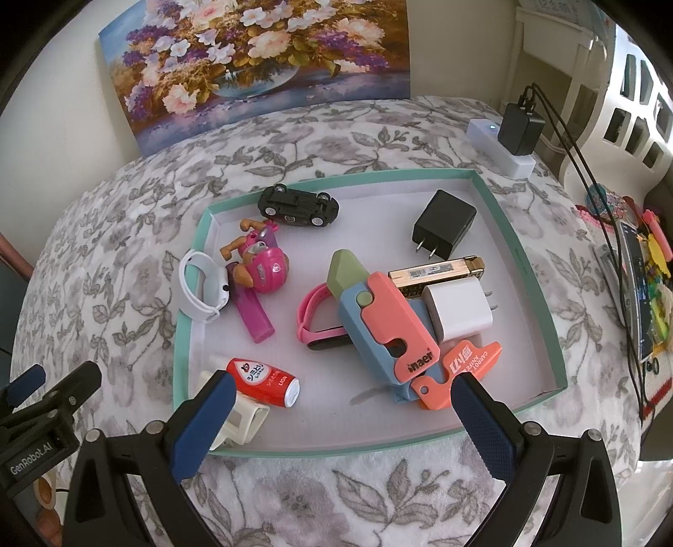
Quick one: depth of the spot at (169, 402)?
18 centimetres

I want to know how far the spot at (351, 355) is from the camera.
19 centimetres

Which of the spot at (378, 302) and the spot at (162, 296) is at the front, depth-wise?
the spot at (378, 302)

